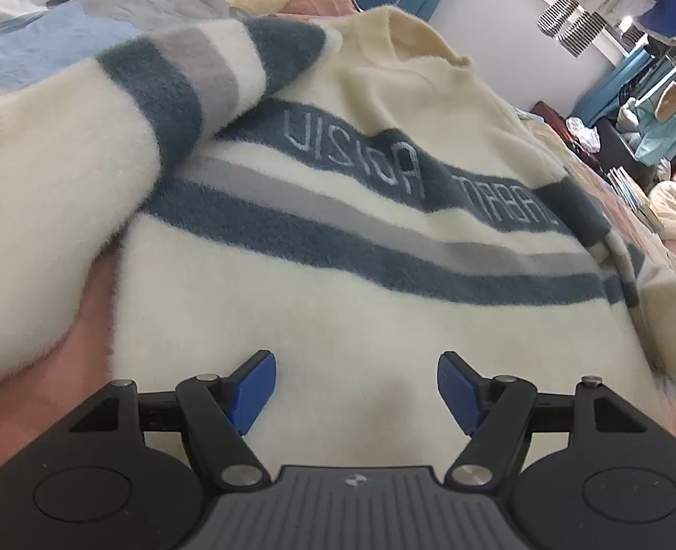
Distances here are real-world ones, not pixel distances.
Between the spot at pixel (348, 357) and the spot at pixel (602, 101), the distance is 97 inches.
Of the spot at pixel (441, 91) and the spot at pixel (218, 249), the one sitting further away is the spot at pixel (441, 91).
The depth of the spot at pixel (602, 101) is 69 inches.
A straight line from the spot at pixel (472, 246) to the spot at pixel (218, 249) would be 8 inches long.
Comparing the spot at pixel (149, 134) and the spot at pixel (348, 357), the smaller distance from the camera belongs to the spot at pixel (149, 134).
